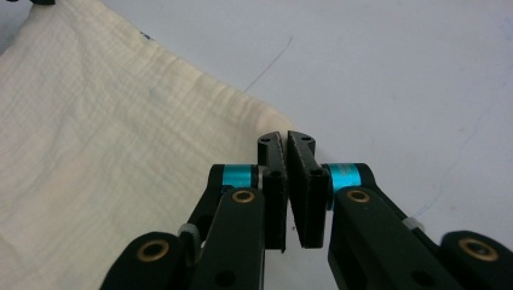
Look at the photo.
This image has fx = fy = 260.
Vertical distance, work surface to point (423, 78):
0.000 m
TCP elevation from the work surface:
0.039 m
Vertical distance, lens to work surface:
0.139 m
